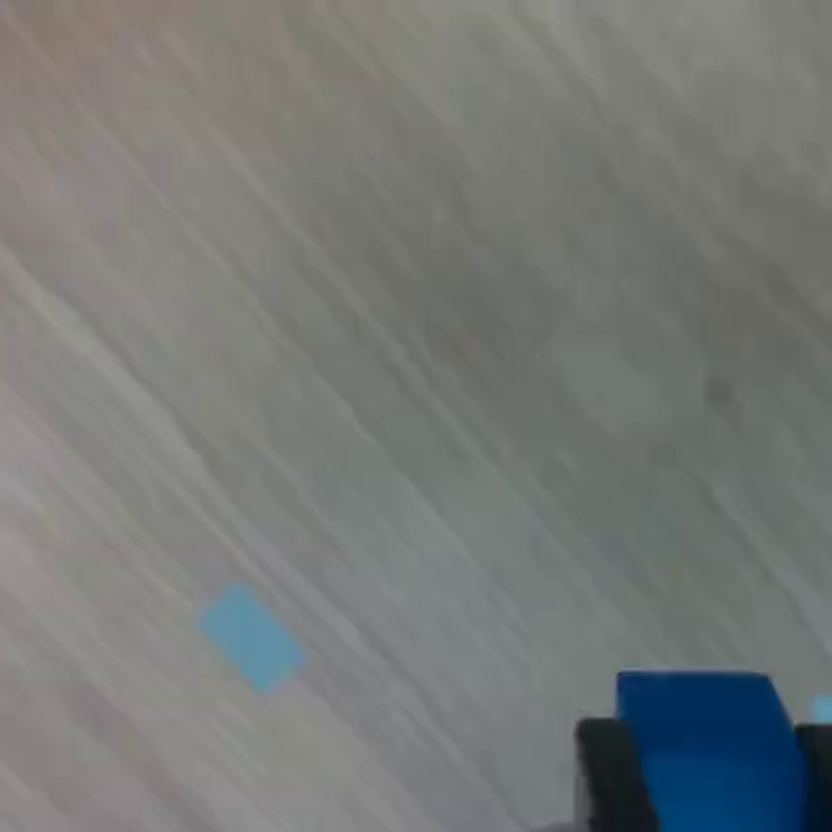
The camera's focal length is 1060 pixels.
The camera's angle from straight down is 21°.
